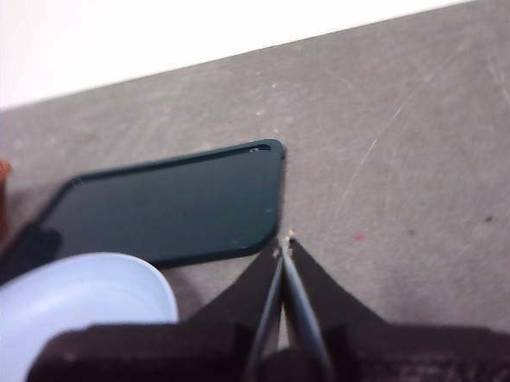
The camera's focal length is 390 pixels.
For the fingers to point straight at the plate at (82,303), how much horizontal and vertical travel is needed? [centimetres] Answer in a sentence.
Getting the TCP in line with the plate at (82,303) takes 15.2 centimetres left and 12.7 centimetres down.
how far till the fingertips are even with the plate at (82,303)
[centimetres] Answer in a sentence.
Ignoring sideways offset, the plate at (82,303) is ahead of the fingertips along the gripper's axis by 13.7 centimetres.
